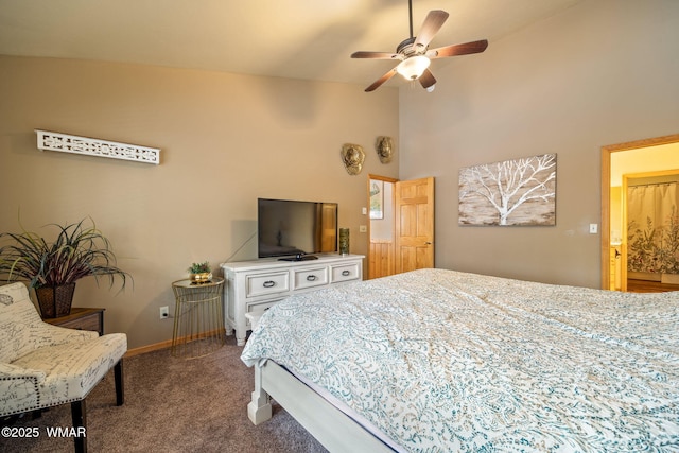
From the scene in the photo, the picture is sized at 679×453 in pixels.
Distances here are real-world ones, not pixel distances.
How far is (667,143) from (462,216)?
1927 mm

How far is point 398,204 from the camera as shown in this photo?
461cm

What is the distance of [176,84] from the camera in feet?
8.97

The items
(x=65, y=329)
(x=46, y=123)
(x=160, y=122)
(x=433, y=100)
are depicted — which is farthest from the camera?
(x=433, y=100)

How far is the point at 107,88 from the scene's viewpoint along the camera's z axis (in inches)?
94.7

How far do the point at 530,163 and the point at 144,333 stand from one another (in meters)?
4.42

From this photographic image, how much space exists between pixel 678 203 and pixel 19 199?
9.15 m

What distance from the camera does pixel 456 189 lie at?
389 cm

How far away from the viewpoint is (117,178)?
245cm

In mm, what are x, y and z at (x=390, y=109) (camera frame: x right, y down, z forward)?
(838, -1902, 4527)

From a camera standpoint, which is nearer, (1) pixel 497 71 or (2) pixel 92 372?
(2) pixel 92 372

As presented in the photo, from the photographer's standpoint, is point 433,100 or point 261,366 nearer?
point 261,366

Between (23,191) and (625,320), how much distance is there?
12.7 ft

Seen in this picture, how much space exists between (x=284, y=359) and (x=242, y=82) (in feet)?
9.79

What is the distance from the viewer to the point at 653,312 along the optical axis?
133 cm

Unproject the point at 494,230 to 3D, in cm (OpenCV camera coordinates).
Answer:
(198, 5, 353)

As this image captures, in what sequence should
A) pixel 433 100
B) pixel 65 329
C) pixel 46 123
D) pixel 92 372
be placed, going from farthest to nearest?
pixel 433 100
pixel 46 123
pixel 65 329
pixel 92 372

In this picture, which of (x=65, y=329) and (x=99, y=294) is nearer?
(x=65, y=329)

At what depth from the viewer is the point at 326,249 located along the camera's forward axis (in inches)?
140

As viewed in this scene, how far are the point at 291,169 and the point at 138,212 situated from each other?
1668mm

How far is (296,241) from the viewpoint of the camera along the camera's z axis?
3.25 m

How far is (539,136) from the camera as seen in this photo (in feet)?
10.4

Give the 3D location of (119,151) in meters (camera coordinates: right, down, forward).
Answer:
(-1.91, -0.66, 2.42)
